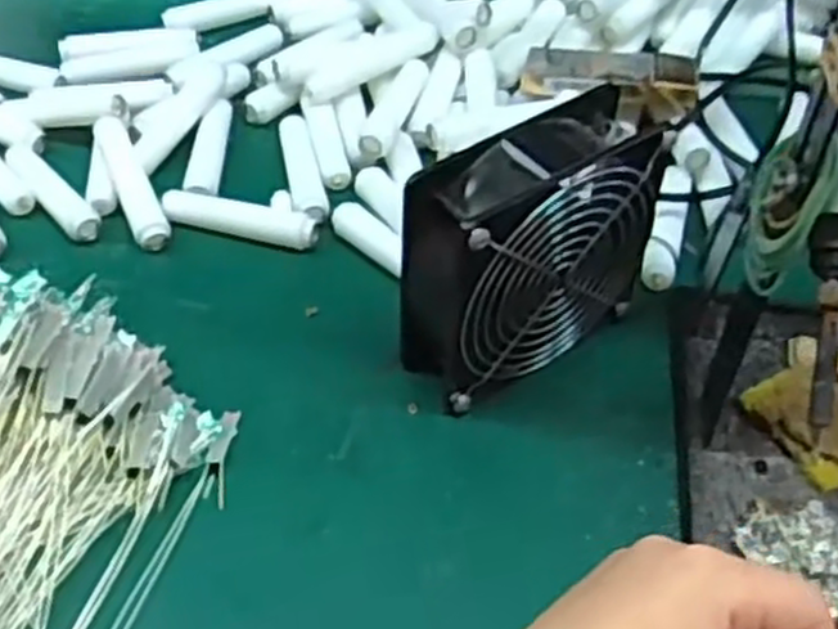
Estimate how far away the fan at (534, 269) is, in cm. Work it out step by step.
Opposite edges: (399, 311), (669, 161)
Real span ≈ 14.1 cm
Apparent span = √((669 - 399)² + (311 - 161)²) = 309 px
Focal length ≈ 980 px
Depth = focal length · real span / apparent span = 980 · 14.1 / 309 = 44.7 cm
